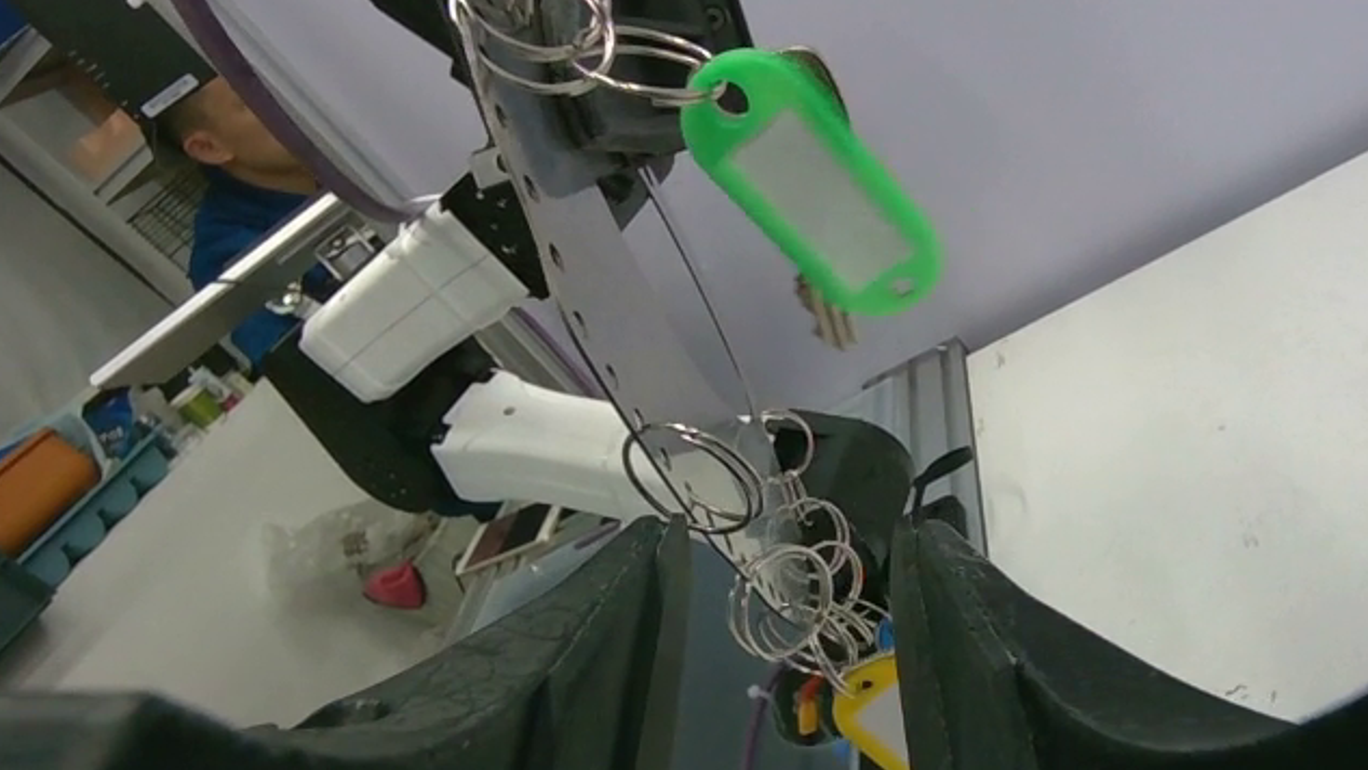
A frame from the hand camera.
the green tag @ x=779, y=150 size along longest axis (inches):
1.9
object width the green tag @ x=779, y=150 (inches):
0.8
